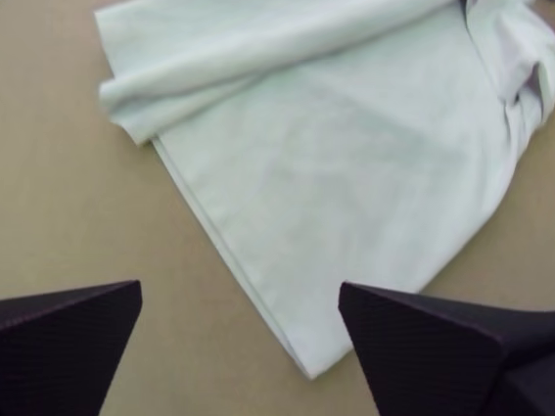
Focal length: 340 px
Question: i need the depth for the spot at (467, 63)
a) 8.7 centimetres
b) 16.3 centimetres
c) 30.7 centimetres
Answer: c) 30.7 centimetres

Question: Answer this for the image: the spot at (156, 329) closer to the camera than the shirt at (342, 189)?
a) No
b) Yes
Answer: b) Yes

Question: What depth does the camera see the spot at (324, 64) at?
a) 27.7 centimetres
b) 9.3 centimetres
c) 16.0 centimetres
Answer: a) 27.7 centimetres

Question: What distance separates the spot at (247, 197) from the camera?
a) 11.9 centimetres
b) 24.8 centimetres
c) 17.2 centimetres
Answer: b) 24.8 centimetres

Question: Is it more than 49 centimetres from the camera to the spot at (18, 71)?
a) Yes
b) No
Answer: b) No

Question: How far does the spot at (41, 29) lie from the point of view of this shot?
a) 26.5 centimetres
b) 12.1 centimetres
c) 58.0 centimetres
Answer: a) 26.5 centimetres

